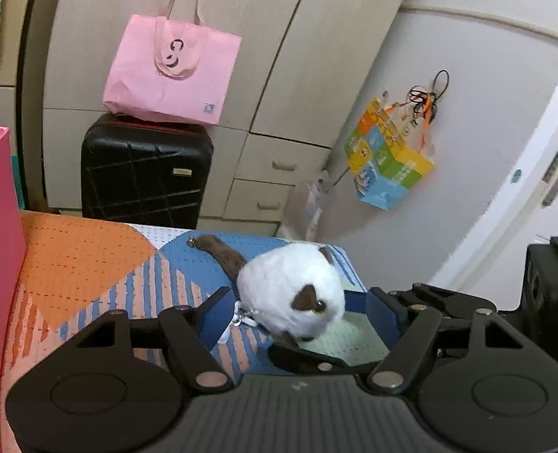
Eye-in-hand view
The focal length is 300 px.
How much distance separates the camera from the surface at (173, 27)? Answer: About 24.0 inches.
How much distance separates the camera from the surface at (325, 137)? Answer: About 42.6 inches.
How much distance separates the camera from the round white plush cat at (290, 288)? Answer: About 7.6 inches.
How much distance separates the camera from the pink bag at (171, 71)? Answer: About 25.3 inches.
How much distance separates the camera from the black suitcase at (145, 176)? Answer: About 27.2 inches.
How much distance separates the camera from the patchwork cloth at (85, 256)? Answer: About 8.4 inches.
